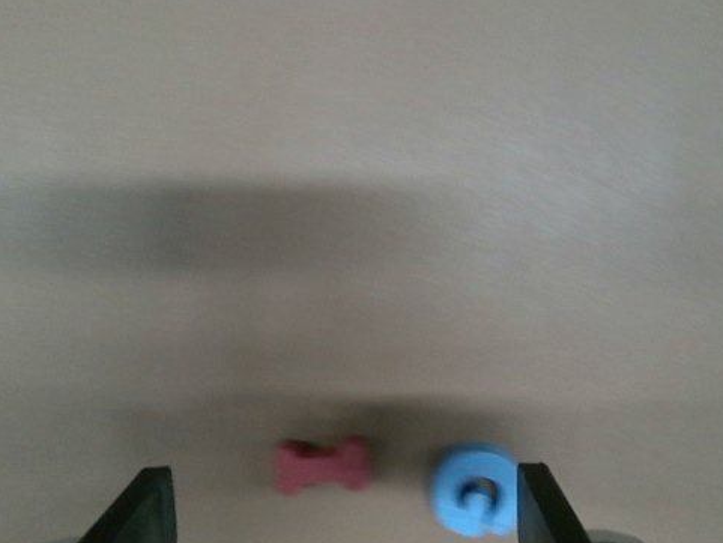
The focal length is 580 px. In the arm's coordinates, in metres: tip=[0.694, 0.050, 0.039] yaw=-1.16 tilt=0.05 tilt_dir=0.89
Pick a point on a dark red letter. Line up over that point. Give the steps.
Dark red letter: pixel (323, 464)
Going straight down, the gripper lands at: (356, 417)
Gap right in the picture ≈ -0.011 m
Gap up in the picture ≈ -0.014 m
Picture right, in the arm's axes = (cos(yaw), sin(yaw)) = (cos(-1.16), sin(-1.16)) = (0.399, -0.917)
Picture up, in the arm's axes = (-sin(yaw), cos(yaw)) = (0.917, 0.399)
Move = gap right × picture right + gap up × picture up = -0.011 × (0.399, -0.917) + (-0.014) × (0.917, 0.399) = (-0.017, 0.005) m
New position = tip + move = (0.694, 0.050) + (-0.017, 0.005) = (0.677, 0.055) m
Length of the move = √((-0.017)² + 0.005²) = 0.018 m
Lined up already (within 0.02 m)? 0.018 < 0.02, so yes
